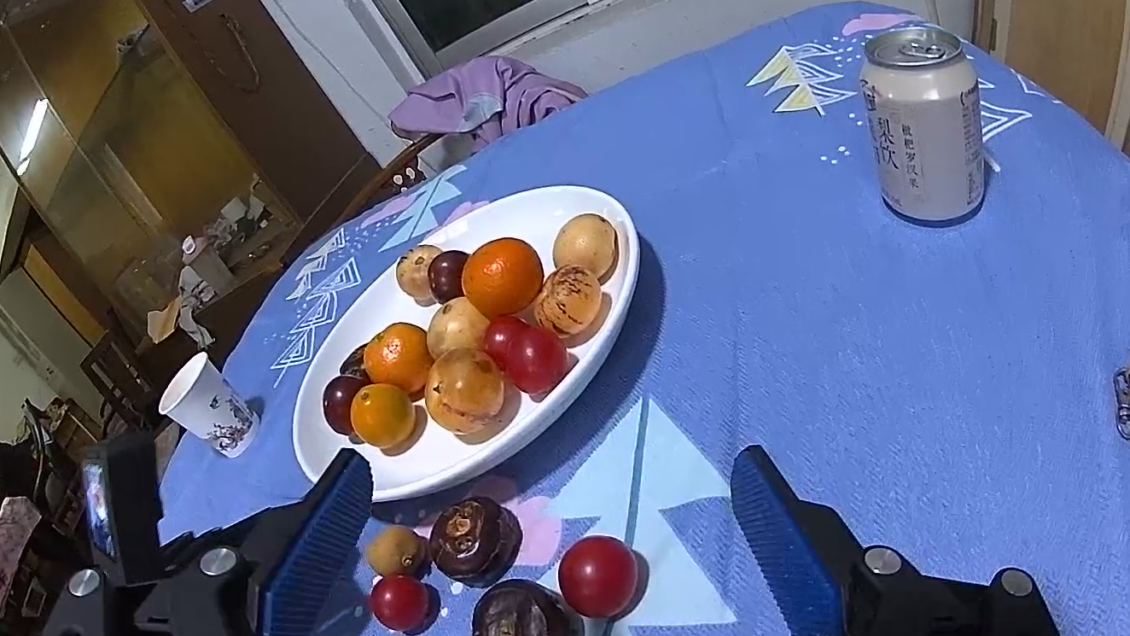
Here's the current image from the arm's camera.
1. If this camera image were flipped horizontally once, which side of the big orange at (x=500, y=276) would the paper cup be on: right or left?
Right.
2. Viewing this photo on a small screen that starts at the top and scrolls down, which of the dark brown fruit at (x=524, y=630) or the paper cup comes into view last?
The dark brown fruit.
3. Which side of the paper cup, right or left from the camera's view, is farther from the dark brown fruit at (x=524, y=630) for a hand to reach in?
Left.
